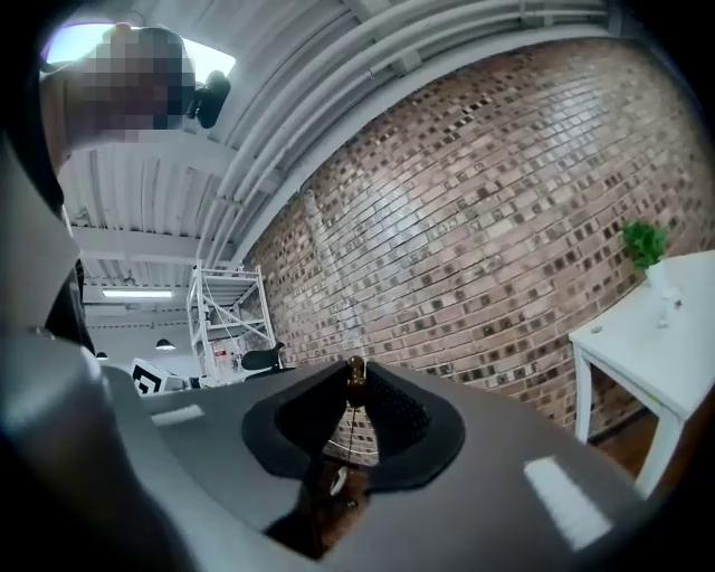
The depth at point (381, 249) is 88 cm.
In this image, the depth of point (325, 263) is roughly 111 cm.
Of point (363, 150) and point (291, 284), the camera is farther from point (291, 284).
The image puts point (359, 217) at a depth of 97 cm.
